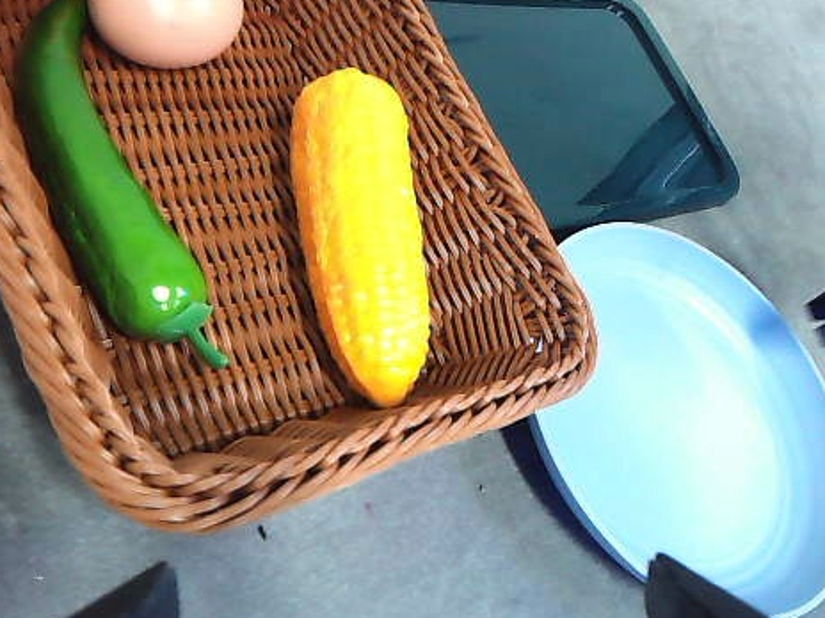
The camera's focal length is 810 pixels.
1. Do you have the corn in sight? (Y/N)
Y.
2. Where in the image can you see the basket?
(48,299)
